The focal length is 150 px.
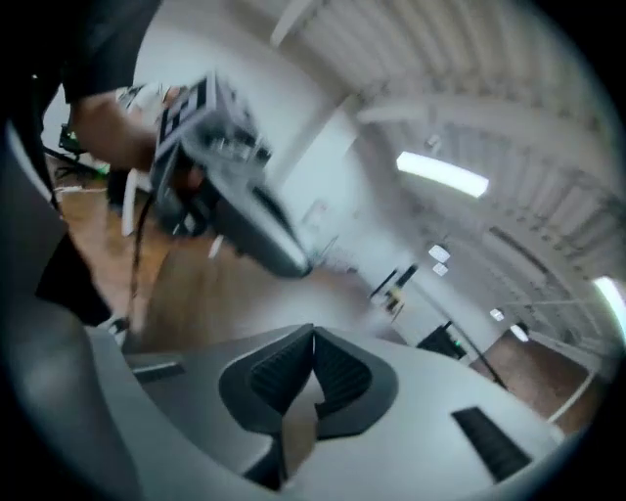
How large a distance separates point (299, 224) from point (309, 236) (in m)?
0.274

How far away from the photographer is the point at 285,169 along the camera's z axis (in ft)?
6.794

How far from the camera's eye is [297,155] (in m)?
2.014

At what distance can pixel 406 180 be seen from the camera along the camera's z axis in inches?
111.73

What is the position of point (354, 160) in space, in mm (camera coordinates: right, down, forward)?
(780, -1615, 2445)

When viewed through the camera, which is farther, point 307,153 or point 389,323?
point 307,153

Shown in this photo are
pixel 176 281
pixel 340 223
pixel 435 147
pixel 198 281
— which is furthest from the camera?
pixel 340 223

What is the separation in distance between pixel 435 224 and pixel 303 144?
170.61 inches

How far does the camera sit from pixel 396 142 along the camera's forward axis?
216.2 centimetres

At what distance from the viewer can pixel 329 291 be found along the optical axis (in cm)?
80.8

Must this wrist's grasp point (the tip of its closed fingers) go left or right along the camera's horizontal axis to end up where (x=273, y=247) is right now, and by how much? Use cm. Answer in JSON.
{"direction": "left", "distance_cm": 2.1}

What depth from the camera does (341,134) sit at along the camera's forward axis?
187.5 centimetres

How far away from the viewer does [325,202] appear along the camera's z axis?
2666 mm

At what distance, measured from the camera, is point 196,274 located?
366mm

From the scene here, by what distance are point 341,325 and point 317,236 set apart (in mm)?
2314

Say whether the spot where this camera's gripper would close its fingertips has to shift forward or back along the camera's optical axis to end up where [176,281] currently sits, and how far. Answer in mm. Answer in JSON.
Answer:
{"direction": "forward", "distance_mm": 198}

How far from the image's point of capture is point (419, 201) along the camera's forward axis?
12.108 ft

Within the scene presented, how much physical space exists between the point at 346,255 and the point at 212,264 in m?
3.414

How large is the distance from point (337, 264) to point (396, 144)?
2.890 m

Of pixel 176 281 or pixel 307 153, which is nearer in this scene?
pixel 176 281

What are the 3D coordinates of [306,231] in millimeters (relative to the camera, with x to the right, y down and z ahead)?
(-100, -301, 2589)

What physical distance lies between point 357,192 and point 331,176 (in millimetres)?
738

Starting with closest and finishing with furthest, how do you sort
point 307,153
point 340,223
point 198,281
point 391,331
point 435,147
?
point 198,281, point 391,331, point 435,147, point 307,153, point 340,223

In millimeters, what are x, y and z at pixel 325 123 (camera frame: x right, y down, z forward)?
(185, -1784, 1745)

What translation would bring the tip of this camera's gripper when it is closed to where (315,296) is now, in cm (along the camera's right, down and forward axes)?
(2.2, 17.6, 57.0)

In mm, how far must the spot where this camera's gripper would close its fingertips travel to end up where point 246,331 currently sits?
323

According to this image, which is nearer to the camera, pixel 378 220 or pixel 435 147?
pixel 435 147
